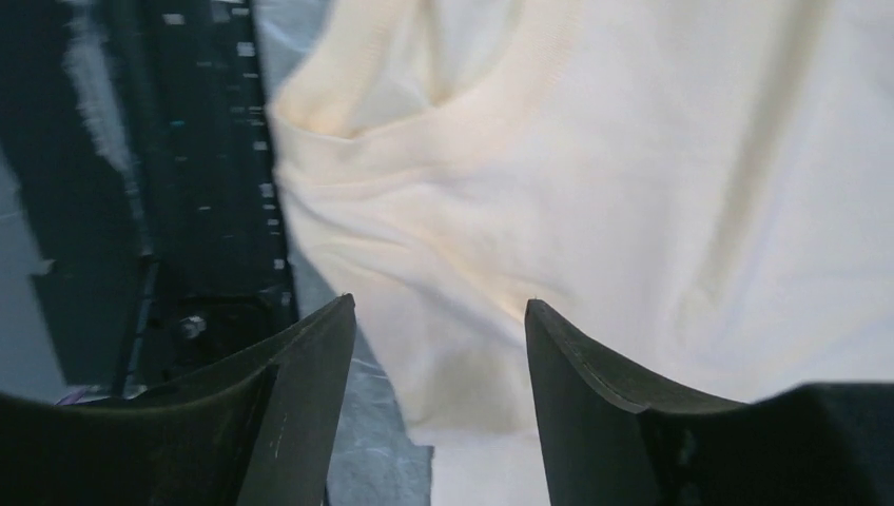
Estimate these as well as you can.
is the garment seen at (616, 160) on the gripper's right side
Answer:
Yes.
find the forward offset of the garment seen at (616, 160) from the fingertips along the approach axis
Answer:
9.0cm.
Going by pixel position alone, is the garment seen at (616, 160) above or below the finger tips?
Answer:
Above.
